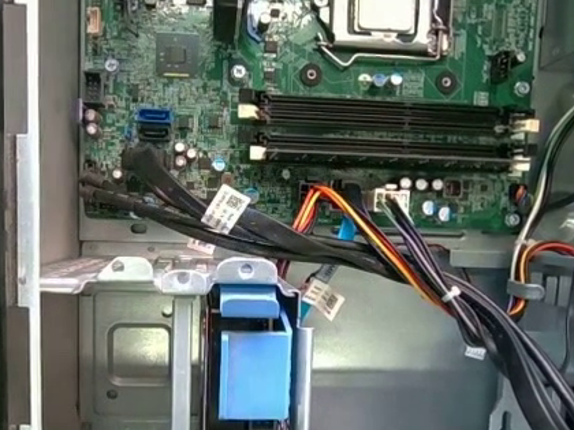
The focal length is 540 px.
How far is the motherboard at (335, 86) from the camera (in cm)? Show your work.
True span: about 24.1 cm
Edges: (82, 84), (530, 88)
Span in pixels = sqrt((530 - 82)^2 + (88 - 84)^2) = 448 px
Depth = focal length * true span / span in pixels = 540 * 24.1 / 448 = 29.0 cm
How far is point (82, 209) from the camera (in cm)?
28.8
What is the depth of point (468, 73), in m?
0.294
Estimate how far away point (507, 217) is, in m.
0.303
